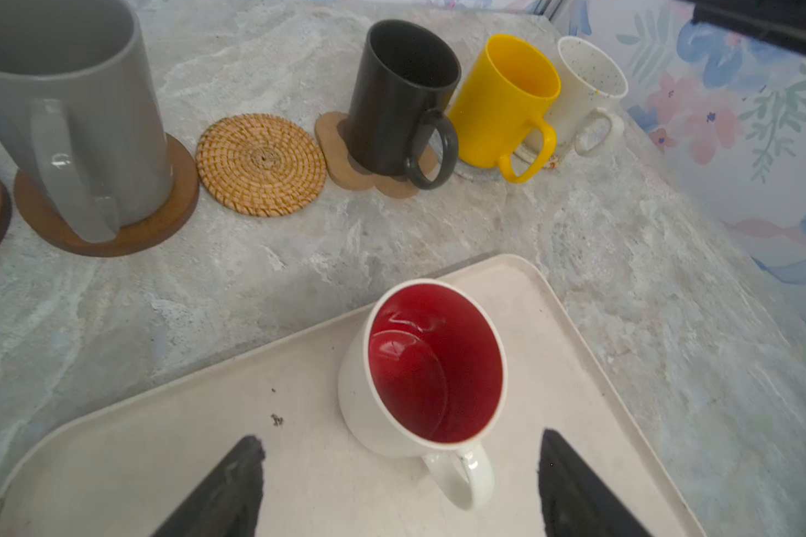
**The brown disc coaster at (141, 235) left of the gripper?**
yes

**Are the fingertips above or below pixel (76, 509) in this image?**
above

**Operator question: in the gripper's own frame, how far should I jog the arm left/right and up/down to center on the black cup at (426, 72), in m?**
0.034 m to the right / 0.066 m up

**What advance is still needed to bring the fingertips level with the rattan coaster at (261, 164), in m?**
0.257 m

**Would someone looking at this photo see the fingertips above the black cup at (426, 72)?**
no

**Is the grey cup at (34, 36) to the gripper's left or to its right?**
left

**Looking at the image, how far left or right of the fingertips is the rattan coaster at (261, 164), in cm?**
11.2 cm to the left

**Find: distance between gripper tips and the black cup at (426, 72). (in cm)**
31.6 cm

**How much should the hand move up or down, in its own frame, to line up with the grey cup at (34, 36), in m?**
0.092 m up

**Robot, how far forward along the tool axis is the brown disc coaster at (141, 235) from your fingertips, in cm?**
17.1 cm

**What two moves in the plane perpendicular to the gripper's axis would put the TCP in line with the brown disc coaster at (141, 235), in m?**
0.172 m to the left / 0.022 m down

